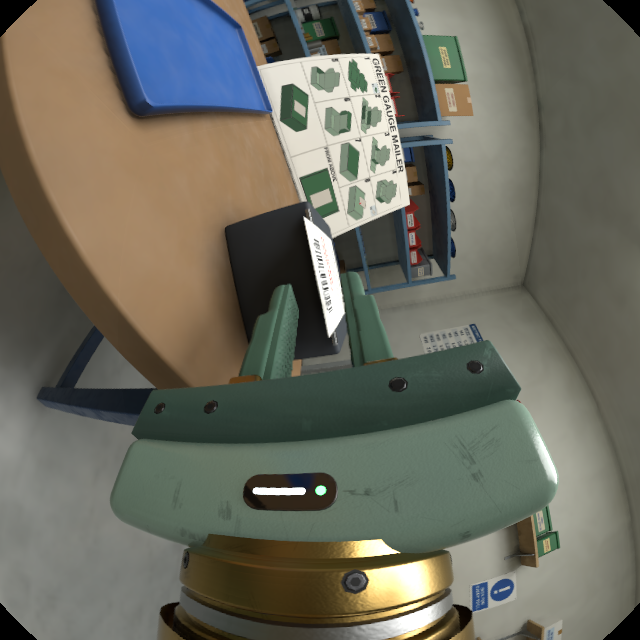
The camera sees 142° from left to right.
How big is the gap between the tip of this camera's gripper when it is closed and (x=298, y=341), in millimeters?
58

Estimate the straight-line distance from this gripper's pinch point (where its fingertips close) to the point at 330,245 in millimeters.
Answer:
109

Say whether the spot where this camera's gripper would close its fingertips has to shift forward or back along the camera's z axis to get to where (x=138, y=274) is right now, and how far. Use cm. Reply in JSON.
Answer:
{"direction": "back", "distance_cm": 4.8}

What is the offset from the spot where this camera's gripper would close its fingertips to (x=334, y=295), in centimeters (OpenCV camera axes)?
(1.3, -0.4, 5.6)

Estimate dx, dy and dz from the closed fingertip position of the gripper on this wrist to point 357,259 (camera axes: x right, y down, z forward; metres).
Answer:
(0.370, -0.580, 2.320)

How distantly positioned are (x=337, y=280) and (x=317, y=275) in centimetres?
9.3

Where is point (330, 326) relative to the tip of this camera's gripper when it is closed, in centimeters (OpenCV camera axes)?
(0.8, 2.0, 1.7)

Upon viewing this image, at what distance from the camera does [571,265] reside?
1521 millimetres

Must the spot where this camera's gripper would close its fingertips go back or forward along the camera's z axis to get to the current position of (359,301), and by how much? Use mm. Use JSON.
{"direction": "back", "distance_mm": 38}

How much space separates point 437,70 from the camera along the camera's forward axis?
954 millimetres

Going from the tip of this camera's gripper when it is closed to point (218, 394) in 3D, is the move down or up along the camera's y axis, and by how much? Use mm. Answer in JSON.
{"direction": "down", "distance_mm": 37}

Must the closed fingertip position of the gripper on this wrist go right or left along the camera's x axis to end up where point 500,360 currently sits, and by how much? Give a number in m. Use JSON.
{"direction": "right", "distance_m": 0.048}

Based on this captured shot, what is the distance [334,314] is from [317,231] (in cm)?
6.3

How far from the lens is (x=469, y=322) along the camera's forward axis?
239.6 cm

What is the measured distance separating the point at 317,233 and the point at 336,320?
6.7cm

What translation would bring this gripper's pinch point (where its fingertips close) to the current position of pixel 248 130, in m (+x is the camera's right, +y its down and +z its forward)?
(-0.094, -0.235, 0.116)

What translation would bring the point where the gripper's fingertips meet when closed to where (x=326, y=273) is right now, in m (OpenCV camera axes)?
(0.006, -0.018, 0.036)

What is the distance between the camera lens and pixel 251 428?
0.057 m

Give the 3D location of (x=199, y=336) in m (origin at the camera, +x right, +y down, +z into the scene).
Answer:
(-0.075, 0.010, 0.148)

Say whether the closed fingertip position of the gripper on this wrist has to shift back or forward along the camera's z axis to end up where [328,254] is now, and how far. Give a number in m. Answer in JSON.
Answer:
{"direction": "forward", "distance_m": 0.066}
